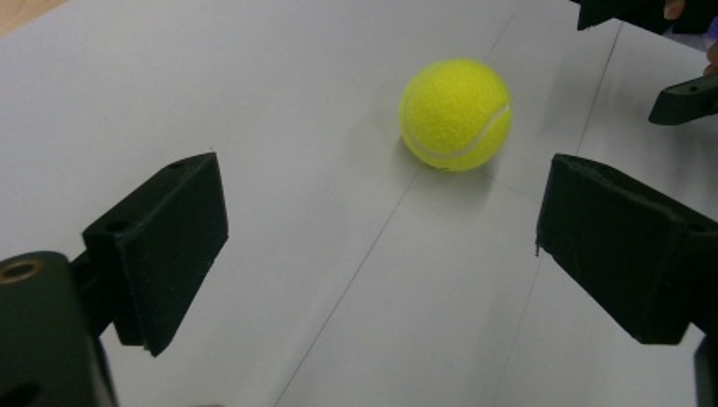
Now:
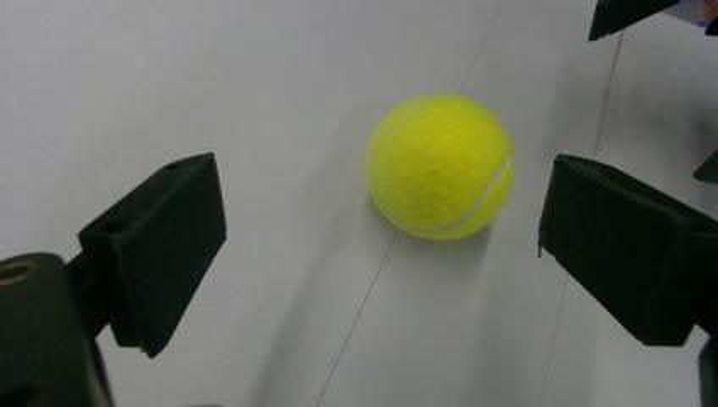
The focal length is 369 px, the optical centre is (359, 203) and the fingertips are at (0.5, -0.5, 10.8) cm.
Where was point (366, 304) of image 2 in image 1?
[383, 233]
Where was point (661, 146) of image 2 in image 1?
[641, 132]
